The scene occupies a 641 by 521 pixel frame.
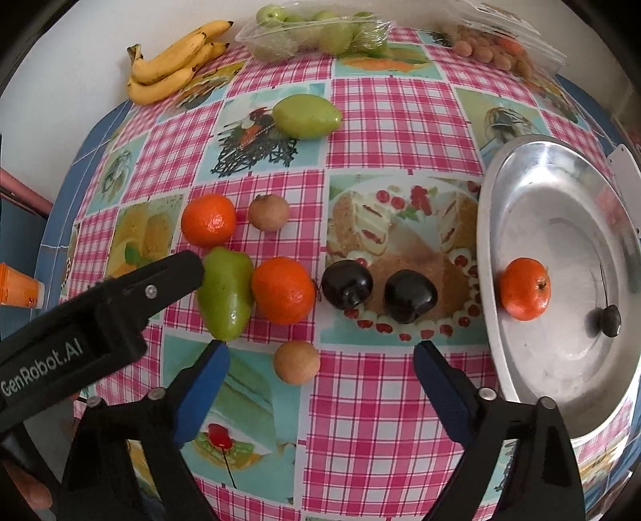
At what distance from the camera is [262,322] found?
0.154 m

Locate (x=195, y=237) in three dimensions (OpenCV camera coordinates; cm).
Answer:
(-8.3, -2.5, 14.8)

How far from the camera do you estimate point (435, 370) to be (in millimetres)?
82

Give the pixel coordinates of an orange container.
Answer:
(17, 290)

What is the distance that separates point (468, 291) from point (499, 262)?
0.032 meters

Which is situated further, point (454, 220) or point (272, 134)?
point (272, 134)

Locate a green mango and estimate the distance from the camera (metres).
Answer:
(226,292), 0.127 metres

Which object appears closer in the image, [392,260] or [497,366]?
[497,366]

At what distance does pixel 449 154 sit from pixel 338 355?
16.9cm

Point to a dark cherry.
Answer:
(611, 318)

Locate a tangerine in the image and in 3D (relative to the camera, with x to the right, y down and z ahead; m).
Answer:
(525, 294), at (0.115, 0.011, 0.101)

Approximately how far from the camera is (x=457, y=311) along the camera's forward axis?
133 millimetres

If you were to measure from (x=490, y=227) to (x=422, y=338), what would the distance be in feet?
0.255

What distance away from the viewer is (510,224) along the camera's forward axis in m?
0.133

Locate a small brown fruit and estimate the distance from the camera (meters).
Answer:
(296,362), 0.124 meters

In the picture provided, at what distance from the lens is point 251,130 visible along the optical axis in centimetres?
19.6

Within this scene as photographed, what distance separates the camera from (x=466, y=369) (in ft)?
0.404

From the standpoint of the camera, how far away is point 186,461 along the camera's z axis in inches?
5.34

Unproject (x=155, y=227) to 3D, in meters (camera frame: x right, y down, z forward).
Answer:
(-0.155, -0.046, 0.193)

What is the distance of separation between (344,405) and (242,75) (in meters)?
0.372

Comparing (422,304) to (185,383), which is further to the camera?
(422,304)

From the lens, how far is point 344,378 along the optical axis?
5.36 inches

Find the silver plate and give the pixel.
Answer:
[561,192]
